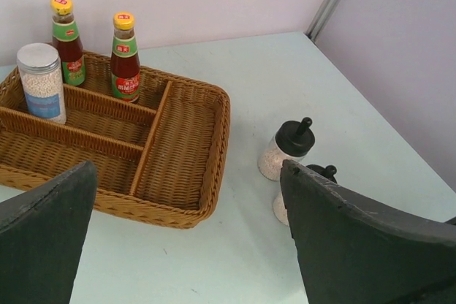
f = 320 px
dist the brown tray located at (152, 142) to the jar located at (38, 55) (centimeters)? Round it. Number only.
22
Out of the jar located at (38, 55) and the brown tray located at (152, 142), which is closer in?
jar
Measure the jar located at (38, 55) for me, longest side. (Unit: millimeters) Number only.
120
